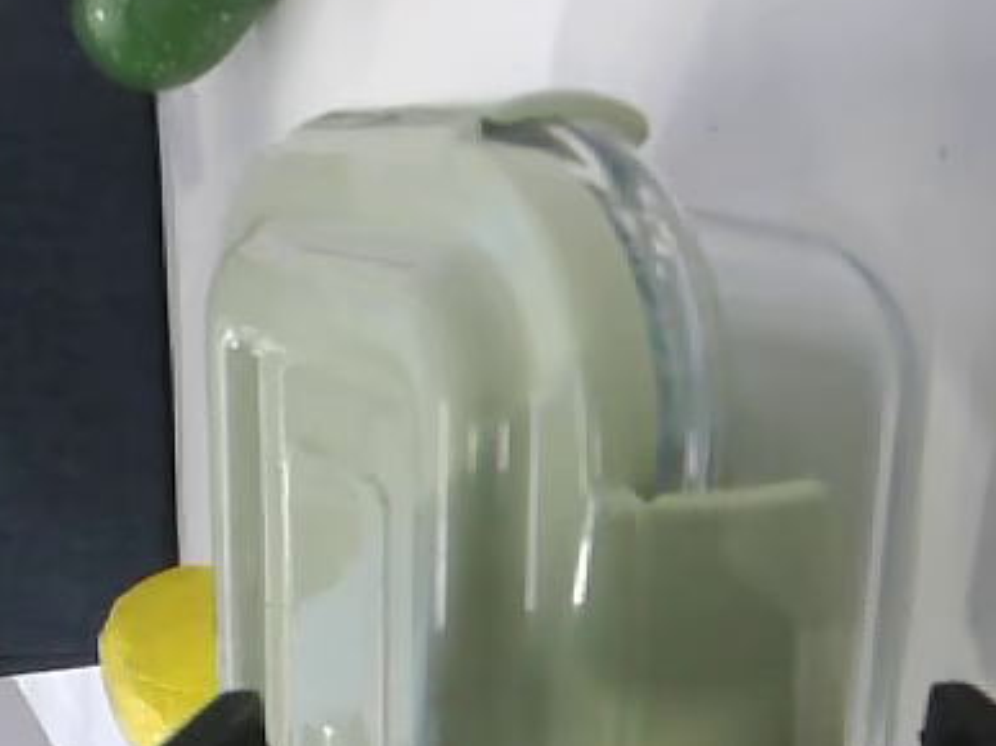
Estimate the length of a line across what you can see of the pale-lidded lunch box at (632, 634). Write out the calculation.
Physical size: about 9.0 cm
Opposite edges: (222, 634), (899, 634)
Apparent size = 899 - 222 = 677 px
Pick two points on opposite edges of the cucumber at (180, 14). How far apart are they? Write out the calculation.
Physical size: about 4.0 cm
Opposite edges: (75, 14), (258, 14)
Apparent size = 258 - 75 = 183 px
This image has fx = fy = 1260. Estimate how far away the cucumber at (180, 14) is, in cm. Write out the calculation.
Distance from the camera = focal length * physical size / apparent size = 1260 * 4.0 / 183 = 27.5 cm
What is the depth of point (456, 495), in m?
0.11
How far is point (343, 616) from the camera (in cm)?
14.0
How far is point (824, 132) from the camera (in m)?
0.16
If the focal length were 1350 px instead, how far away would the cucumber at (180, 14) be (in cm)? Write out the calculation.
Distance from the camera = focal length * physical size / apparent size = 1350 * 4.0 / 183 = 29.5 cm
